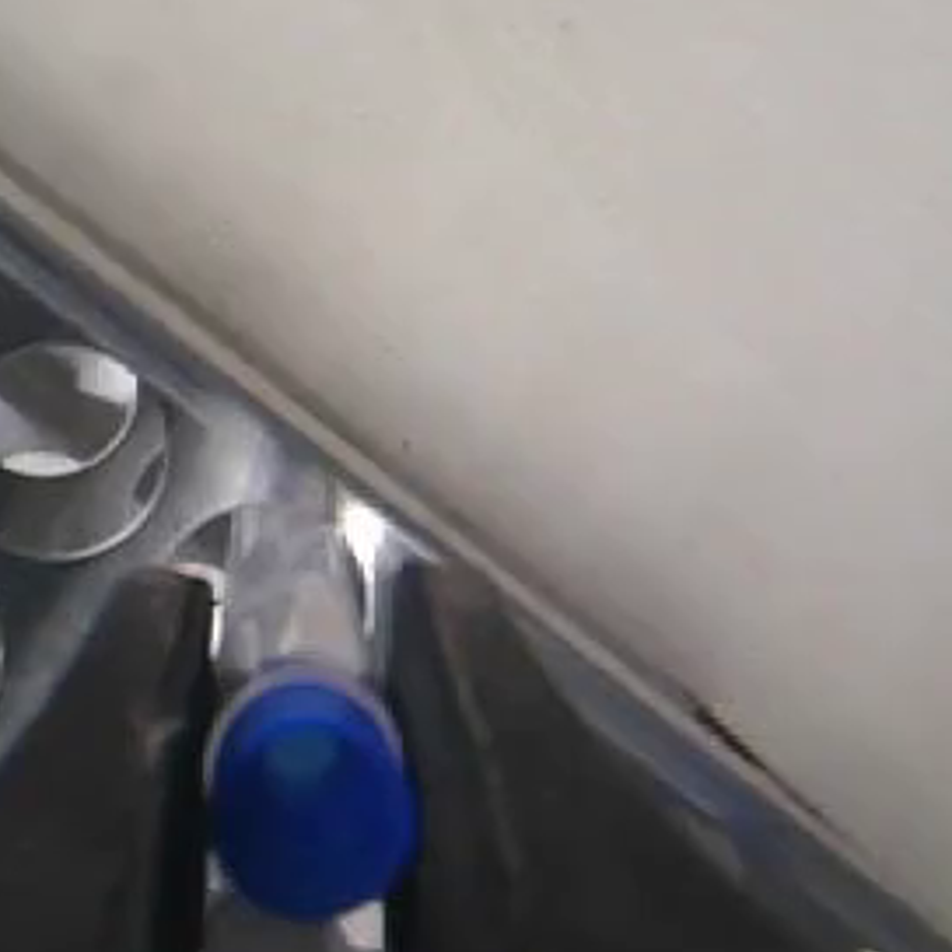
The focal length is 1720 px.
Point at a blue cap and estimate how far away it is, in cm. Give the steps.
Pixel: (313, 820)
Endpoints: (313, 677), (313, 918)
Span in the image = 918 − 677 = 241 px
True span ≈ 1.3 cm
Depth = focal length × true span / span in the image = 1720 × 1.3 / 241 = 9.3 cm
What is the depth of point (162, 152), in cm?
25.2
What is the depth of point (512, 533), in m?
0.27
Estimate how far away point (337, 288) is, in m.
0.26
